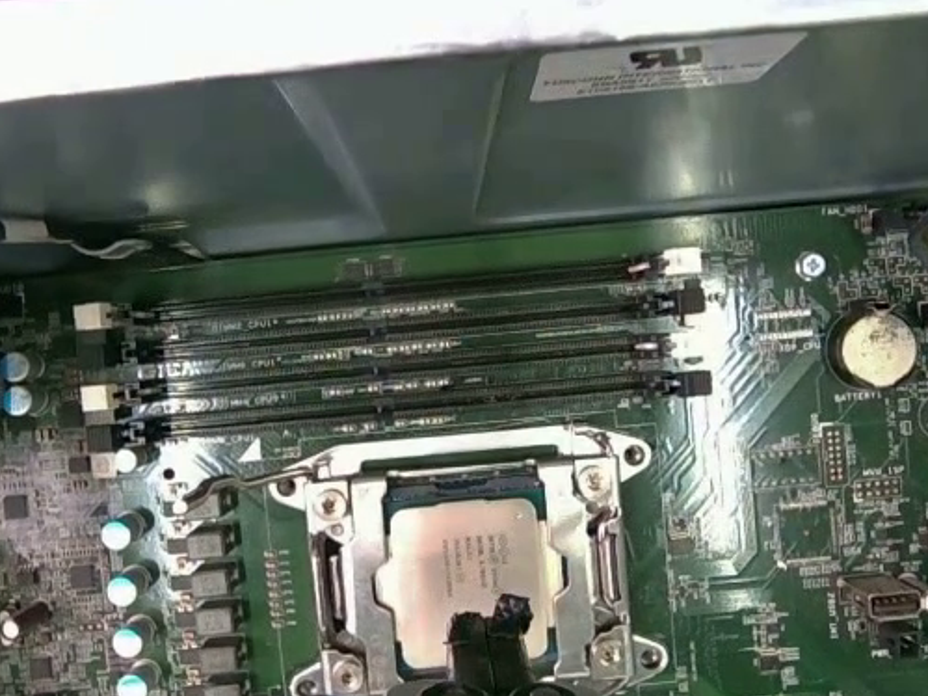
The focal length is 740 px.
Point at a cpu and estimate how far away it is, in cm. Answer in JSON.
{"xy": [462, 551], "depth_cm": 19.4}
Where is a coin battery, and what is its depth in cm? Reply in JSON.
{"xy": [869, 341], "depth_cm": 19.5}
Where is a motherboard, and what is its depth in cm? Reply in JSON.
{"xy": [739, 518], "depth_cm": 20.2}
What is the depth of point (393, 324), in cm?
20.0
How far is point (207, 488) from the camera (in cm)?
19.8
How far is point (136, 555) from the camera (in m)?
0.203
